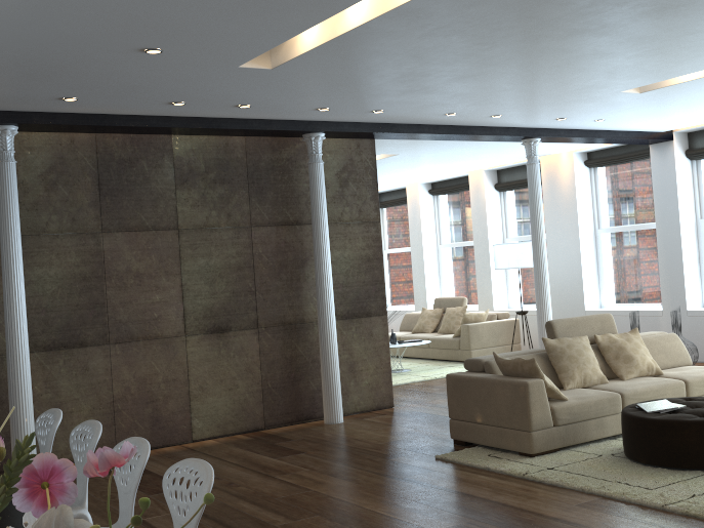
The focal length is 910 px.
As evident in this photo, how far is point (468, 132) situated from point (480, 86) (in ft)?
7.23

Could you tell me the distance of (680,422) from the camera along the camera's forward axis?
19.7 feet

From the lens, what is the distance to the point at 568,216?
1342 centimetres

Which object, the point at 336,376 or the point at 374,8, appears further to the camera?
the point at 336,376

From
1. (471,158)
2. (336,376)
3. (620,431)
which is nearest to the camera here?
(620,431)

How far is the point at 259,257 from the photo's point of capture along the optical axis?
9.02 metres

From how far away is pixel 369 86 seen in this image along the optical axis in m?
7.42

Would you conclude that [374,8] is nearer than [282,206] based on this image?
Yes

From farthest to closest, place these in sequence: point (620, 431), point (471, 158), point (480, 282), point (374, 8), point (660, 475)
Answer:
point (480, 282) > point (471, 158) > point (620, 431) > point (660, 475) > point (374, 8)

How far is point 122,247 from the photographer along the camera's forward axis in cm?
830

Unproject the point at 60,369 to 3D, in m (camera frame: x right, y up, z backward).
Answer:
(-2.53, -0.92, -7.98)

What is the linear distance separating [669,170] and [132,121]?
721 centimetres

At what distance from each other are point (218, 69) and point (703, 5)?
10.7ft

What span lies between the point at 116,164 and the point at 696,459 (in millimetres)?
5457

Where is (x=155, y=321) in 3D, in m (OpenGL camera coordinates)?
(-1.81, -0.53, -8.44)

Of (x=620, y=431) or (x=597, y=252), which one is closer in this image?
(x=620, y=431)

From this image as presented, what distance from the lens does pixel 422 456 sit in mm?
7183

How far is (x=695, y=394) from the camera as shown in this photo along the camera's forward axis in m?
7.72

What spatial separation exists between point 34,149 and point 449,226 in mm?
9663

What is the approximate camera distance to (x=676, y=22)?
5964 millimetres

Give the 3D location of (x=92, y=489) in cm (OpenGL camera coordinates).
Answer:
(-195, -170, -692)

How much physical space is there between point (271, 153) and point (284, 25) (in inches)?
148

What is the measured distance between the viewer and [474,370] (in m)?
7.56
